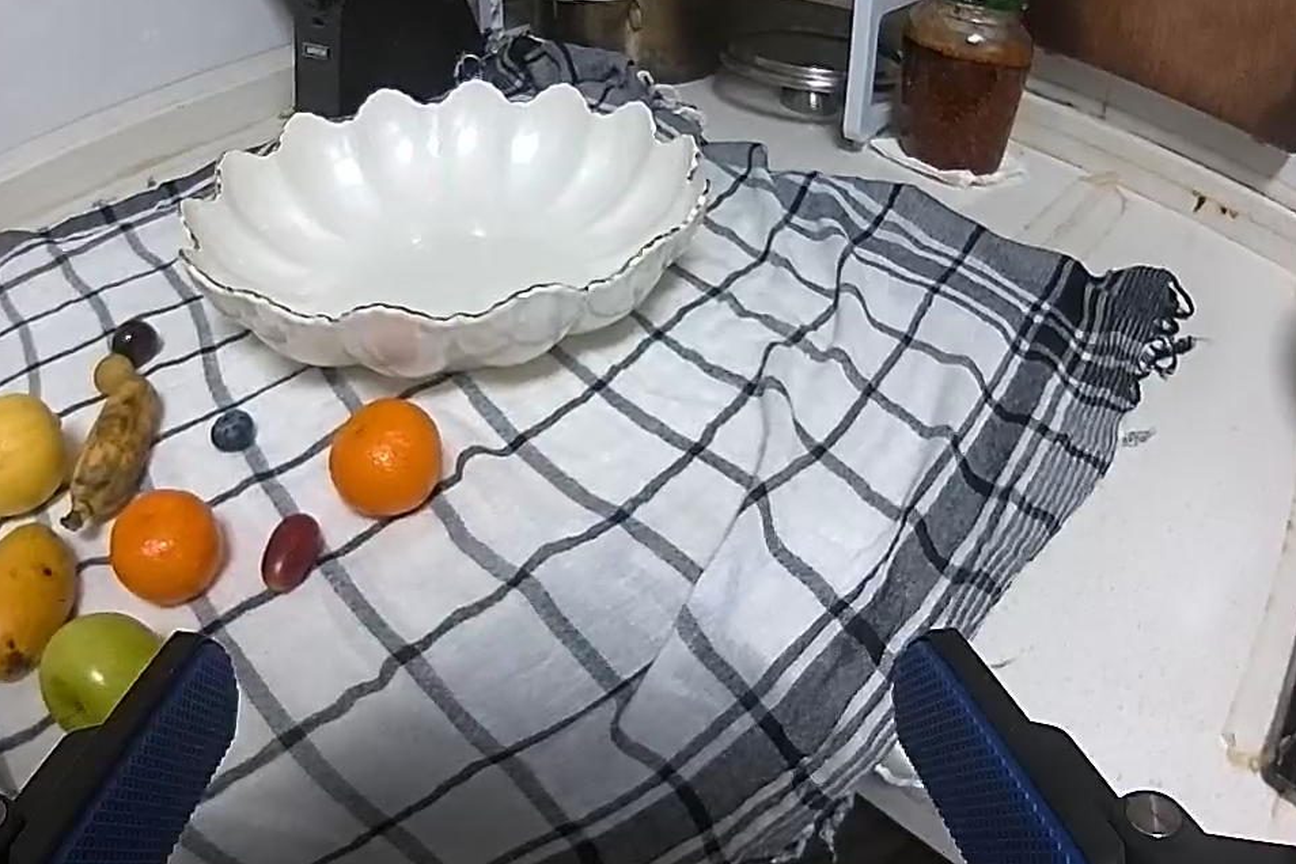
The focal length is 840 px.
### is the orange near x=389, y=458 thinner than 60 millimetres across
yes

### The white scalloped bowl near x=465, y=231 is how far from the camera? (in millimeters)
about 508 millimetres

### Distance, the lemon near x=4, y=458 to the orange near x=389, y=458? (in millimeters)
about 180 millimetres

### Depth estimate for the orange near x=389, y=458, please. (in millimeters)
about 314 millimetres

